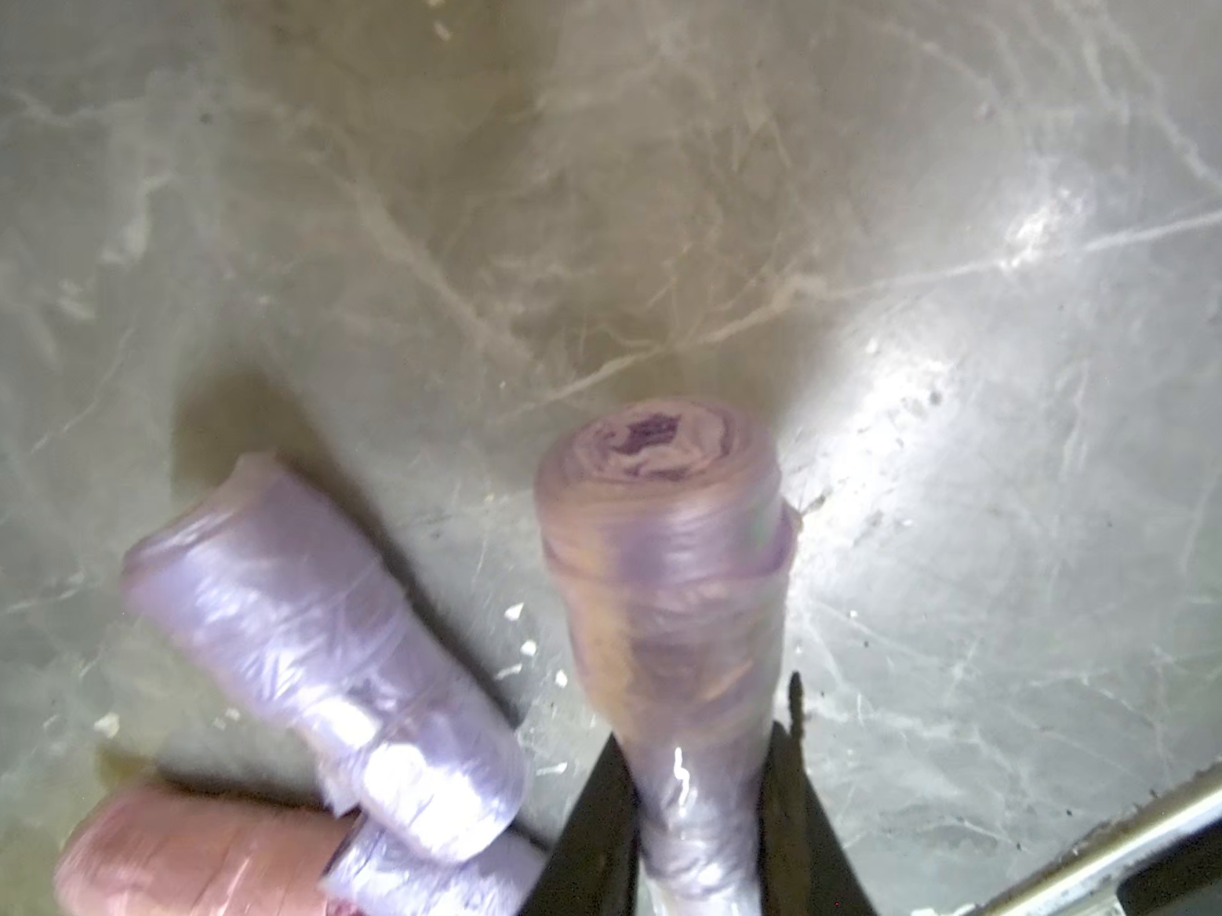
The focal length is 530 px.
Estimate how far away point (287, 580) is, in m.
0.114
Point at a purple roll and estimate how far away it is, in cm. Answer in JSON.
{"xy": [266, 584], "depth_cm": 11.2}
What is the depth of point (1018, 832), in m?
0.165
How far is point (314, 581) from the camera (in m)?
0.118
